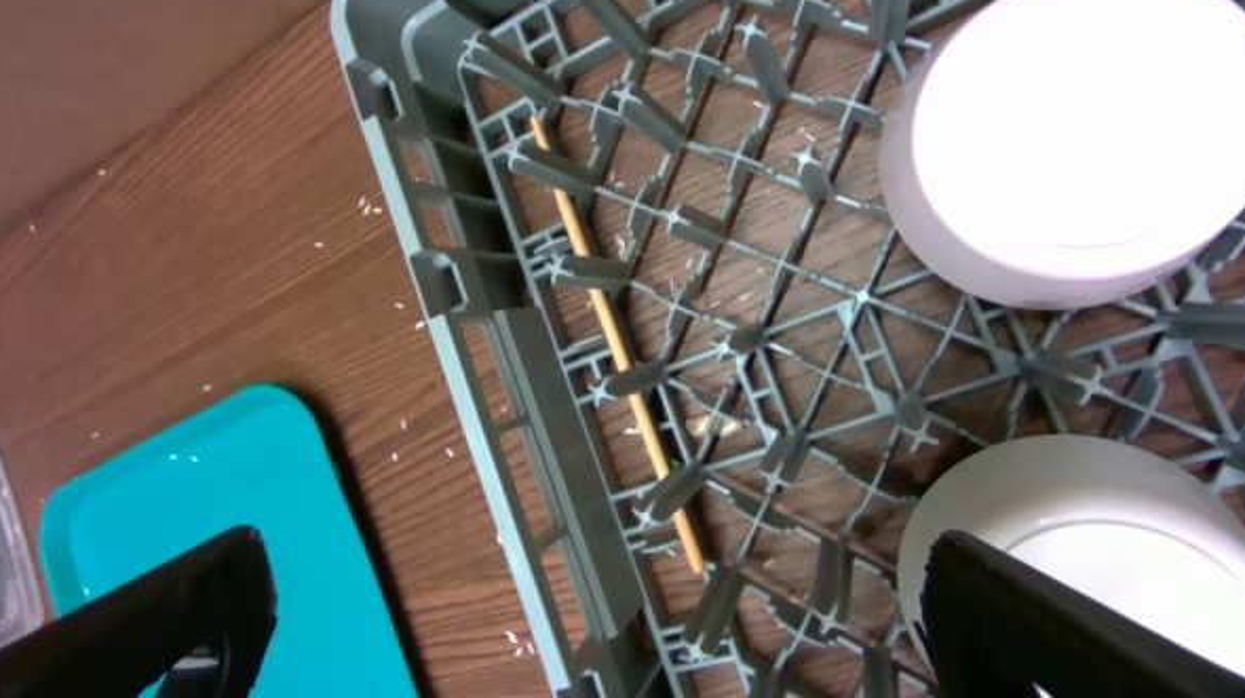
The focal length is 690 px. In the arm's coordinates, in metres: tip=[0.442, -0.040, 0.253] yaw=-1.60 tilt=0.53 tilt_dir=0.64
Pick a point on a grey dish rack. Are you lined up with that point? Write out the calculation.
Grey dish rack: at (819, 410)
Spot straight below the gripper: (776, 382)
Gap right in the image: about 0.019 m
Gap up in the image: about -0.013 m
Image right, in the arm's axes = (cos(yaw), sin(yaw)) = (cos(-1.60), sin(-1.60)) = (-0.029, -1.000)
Image up, in the arm's axes = (-sin(yaw), cos(yaw)) = (1.000, -0.029)
Move = gap right * image right + gap up * image up = 0.019 * (-0.029, -1.000) + (-0.013) * (1.000, -0.029) = (-0.014, -0.019) m
Goal = tip + move = (0.442, -0.040) + (-0.014, -0.019) = (0.428, -0.059) m
Distance to move = sqrt((-0.014)^2 + (-0.019)^2) = 0.024 m
Lined up (within 0.02 m)? 0.024 >= 0.02, so no
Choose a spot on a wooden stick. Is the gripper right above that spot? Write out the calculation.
Wooden stick: at (570, 211)
Spot straight below the gripper: (776, 382)
Gap right in the image: about -0.099 m
Gap up in the image: about 0.082 m
Image right, in the arm's axes = (cos(yaw), sin(yaw)) = (cos(-1.60), sin(-1.60)) = (-0.029, -1.000)
Image up, in the arm's axes = (-sin(yaw), cos(yaw)) = (1.000, -0.029)
Move = gap right * image right + gap up * image up = -0.099 * (-0.029, -1.000) + 0.082 * (1.000, -0.029) = (0.085, 0.097) m
Goal = tip + move = (0.442, -0.040) + (0.085, 0.097) = (0.527, 0.057) m
Distance to move = sqrt(0.085^2 + 0.097^2) = 0.129 m
Lined up (within 0.02 m)? 0.129 >= 0.02, so no
